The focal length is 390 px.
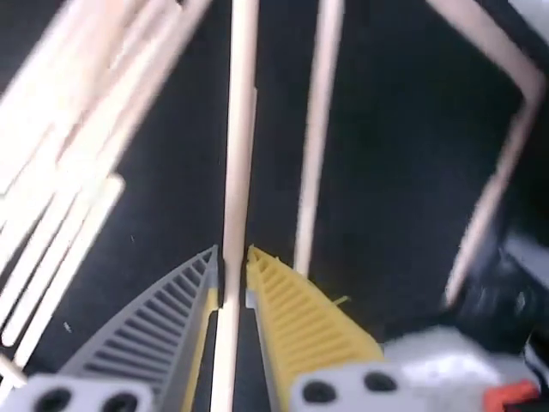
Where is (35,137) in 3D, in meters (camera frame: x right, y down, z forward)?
(-0.093, -0.026, 0.159)

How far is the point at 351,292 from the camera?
17.5 centimetres

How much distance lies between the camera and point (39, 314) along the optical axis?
0.623 ft

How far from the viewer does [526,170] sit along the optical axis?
0.499ft

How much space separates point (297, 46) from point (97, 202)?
104 mm

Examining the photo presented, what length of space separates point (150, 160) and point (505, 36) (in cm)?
13.9

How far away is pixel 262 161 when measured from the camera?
0.16 meters

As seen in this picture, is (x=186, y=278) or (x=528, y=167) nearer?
(x=186, y=278)

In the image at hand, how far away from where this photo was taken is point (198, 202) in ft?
0.54

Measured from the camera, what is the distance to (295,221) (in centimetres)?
16.5

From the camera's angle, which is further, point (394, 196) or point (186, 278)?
point (394, 196)

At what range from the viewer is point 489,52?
138mm

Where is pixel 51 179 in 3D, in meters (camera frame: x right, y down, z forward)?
(-0.090, -0.009, 0.165)

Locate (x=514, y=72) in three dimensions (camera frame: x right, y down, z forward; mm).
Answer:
(89, -46, 140)

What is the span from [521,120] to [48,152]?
7.30 inches

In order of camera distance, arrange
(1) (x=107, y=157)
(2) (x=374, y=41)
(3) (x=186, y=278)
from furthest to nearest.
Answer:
(1) (x=107, y=157) → (2) (x=374, y=41) → (3) (x=186, y=278)

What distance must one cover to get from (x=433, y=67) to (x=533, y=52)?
0.112ft

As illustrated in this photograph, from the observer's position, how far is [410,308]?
6.96 inches

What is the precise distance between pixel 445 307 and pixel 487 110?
0.09m

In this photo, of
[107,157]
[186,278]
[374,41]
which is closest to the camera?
[186,278]

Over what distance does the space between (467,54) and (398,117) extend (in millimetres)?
31

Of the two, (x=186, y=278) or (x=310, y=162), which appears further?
(x=310, y=162)

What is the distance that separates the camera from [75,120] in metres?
0.16
